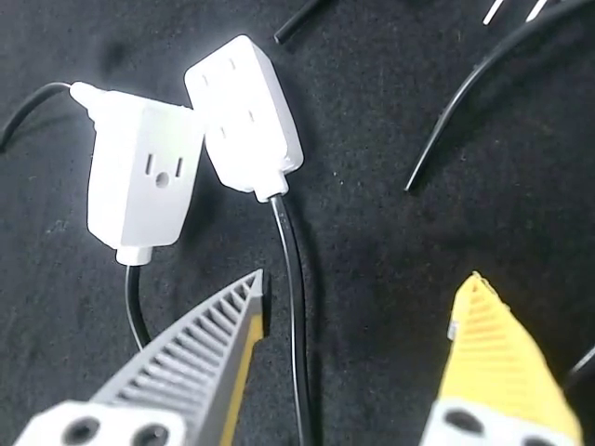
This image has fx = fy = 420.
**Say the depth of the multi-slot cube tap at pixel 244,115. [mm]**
146

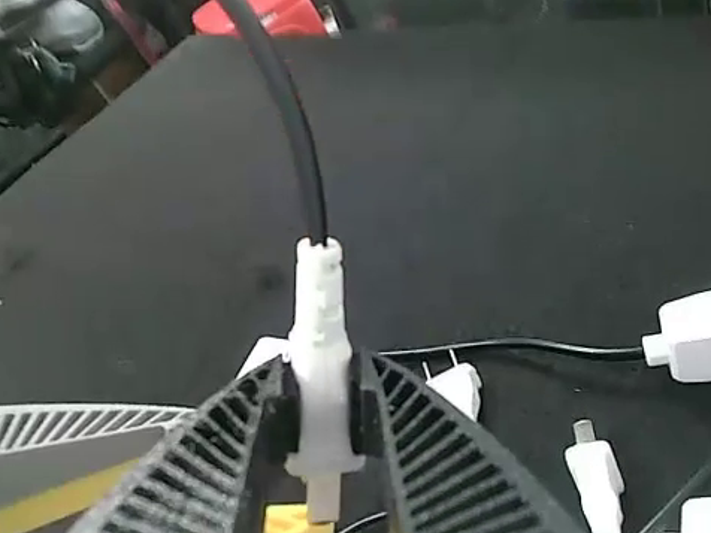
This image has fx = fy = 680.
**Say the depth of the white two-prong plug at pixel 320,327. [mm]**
122

